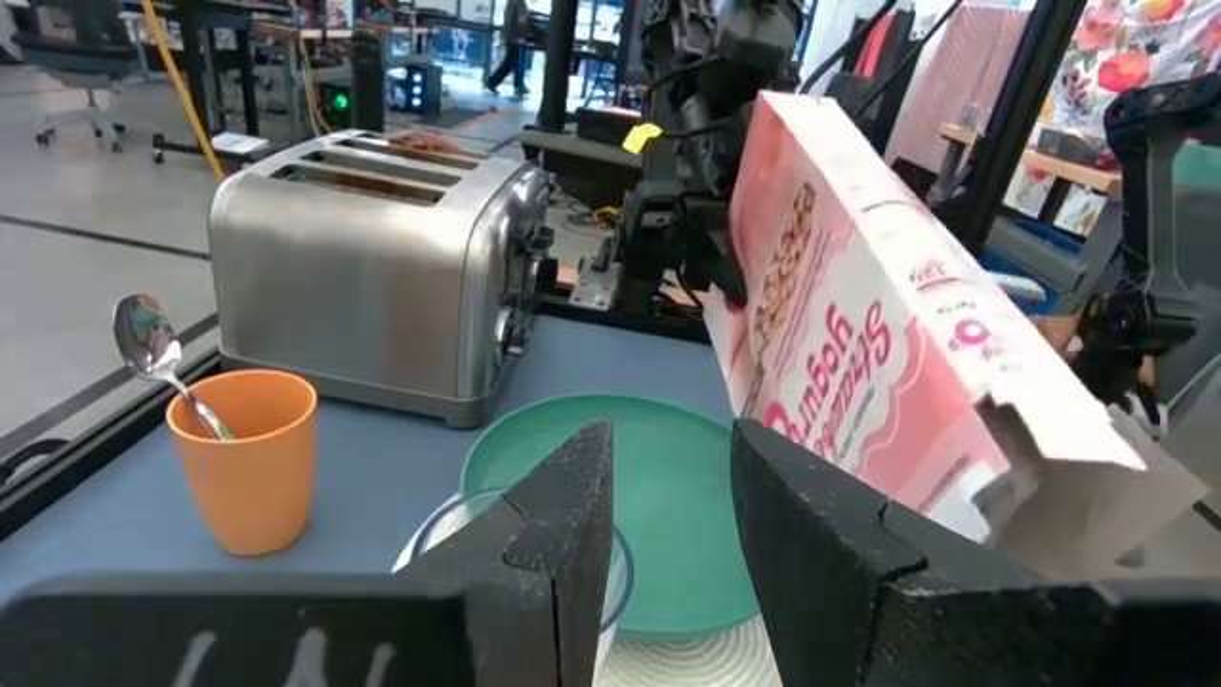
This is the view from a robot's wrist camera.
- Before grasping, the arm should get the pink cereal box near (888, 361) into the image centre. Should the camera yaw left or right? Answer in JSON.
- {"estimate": "right"}
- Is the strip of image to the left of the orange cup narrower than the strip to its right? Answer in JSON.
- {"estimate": "yes"}
